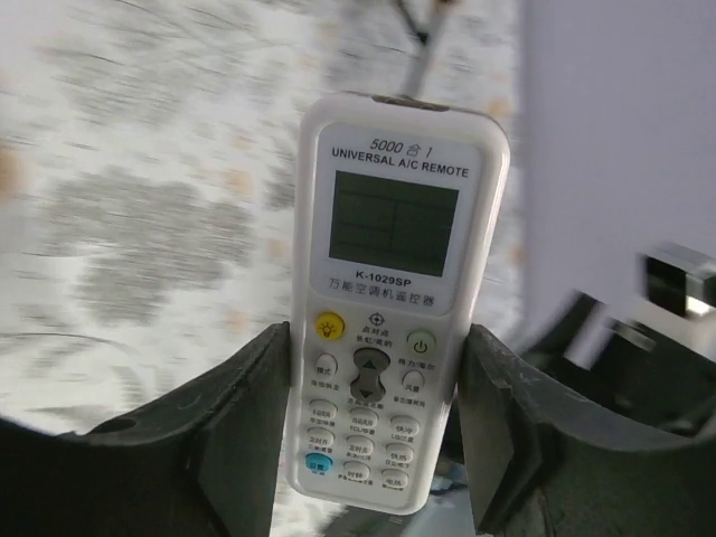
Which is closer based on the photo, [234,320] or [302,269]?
[302,269]

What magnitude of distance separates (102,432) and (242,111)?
0.960 feet

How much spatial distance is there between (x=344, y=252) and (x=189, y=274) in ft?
0.707

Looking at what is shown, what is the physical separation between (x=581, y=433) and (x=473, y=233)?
0.059 m

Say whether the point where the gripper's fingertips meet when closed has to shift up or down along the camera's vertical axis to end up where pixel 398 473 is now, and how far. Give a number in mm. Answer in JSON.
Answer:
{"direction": "down", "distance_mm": 42}

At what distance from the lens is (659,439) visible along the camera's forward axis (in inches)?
2.30

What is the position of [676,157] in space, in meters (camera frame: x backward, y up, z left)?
(-0.641, 0.155, -0.444)

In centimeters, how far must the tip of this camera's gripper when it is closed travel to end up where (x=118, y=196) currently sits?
19.4

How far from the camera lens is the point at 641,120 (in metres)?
0.654

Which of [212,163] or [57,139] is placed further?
[212,163]

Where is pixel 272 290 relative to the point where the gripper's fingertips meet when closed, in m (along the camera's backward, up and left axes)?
(-0.219, 0.004, 0.071)

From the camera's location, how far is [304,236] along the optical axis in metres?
0.121

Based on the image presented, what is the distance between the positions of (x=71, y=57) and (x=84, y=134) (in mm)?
37

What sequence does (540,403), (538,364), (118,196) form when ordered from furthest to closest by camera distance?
(538,364)
(118,196)
(540,403)

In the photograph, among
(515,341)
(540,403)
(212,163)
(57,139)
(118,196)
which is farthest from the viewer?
(515,341)

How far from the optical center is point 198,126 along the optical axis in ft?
1.001

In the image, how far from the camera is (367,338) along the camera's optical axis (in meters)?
0.130

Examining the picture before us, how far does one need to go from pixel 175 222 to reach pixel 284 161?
0.100m

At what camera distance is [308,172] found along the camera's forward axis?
0.375 ft

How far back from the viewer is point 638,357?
0.316 m

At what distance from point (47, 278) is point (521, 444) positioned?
248 mm

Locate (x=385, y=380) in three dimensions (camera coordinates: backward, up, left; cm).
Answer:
(-13.4, -3.2, -0.8)

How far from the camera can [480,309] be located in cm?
68.7

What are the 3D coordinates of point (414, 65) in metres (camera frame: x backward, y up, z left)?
(-0.487, 0.206, -0.058)

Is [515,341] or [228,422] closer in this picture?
[228,422]

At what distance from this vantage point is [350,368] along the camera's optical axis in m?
0.134

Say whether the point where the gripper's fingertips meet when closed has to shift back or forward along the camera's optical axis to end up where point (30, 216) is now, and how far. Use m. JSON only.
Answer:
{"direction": "forward", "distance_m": 0.091}
